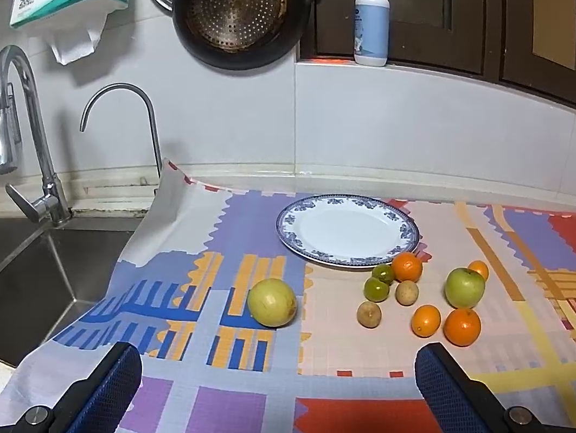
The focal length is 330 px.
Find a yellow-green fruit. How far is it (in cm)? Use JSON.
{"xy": [271, 301], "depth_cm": 32.5}
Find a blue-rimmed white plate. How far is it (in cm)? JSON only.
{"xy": [334, 230], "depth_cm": 50.5}
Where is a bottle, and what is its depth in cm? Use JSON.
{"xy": [370, 7], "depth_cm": 42.3}
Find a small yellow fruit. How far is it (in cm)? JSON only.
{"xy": [407, 292], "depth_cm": 35.6}
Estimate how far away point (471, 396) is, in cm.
7.2
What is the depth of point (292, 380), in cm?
28.6
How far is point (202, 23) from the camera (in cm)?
42.7
